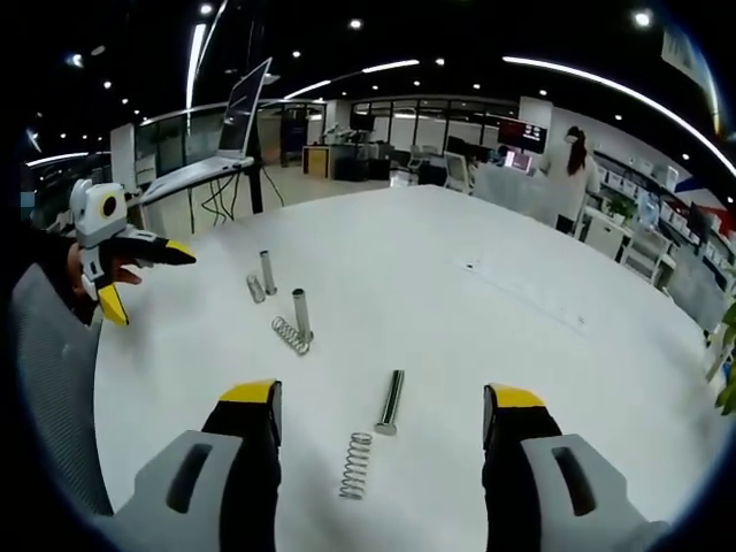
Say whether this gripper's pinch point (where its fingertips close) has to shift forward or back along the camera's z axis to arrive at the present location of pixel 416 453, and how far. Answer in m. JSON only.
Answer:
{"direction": "forward", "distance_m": 0.023}

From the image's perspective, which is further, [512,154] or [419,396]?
[512,154]

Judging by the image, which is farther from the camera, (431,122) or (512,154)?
(431,122)

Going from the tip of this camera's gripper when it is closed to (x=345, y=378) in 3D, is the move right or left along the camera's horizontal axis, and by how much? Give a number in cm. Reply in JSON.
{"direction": "left", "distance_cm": 3.3}

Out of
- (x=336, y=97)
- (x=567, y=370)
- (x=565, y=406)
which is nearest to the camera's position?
(x=565, y=406)

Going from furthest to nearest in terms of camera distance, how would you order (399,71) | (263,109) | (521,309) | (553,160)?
(263,109) > (399,71) > (553,160) > (521,309)

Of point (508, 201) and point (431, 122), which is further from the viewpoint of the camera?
point (431, 122)

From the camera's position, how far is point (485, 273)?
15.14 inches

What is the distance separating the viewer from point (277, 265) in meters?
0.36

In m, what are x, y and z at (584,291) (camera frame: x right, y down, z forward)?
(0.422, 0.022, 0.364)

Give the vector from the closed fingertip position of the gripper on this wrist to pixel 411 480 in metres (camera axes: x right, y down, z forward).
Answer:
(0.020, 0.080, 0.004)

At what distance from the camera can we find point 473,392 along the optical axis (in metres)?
0.20

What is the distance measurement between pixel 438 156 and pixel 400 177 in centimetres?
111.8

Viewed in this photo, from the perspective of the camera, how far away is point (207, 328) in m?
0.23

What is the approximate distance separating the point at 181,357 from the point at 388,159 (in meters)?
5.90

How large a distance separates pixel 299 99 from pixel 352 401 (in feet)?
23.70

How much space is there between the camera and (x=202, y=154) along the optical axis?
162.35 inches

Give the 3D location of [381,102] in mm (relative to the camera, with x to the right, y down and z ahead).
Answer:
(94, -4818, 5324)

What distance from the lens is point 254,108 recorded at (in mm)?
363

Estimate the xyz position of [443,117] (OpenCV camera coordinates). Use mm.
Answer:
(1672, -4158, 5050)

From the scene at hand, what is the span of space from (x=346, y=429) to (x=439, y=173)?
4.56m

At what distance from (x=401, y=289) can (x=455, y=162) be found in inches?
95.49

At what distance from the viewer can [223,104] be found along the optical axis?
394.5 centimetres

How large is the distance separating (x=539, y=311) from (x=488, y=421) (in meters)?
0.31

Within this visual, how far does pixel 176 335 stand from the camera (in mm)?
211

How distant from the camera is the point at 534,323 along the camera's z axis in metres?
0.28

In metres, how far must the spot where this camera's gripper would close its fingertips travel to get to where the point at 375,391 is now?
0.08
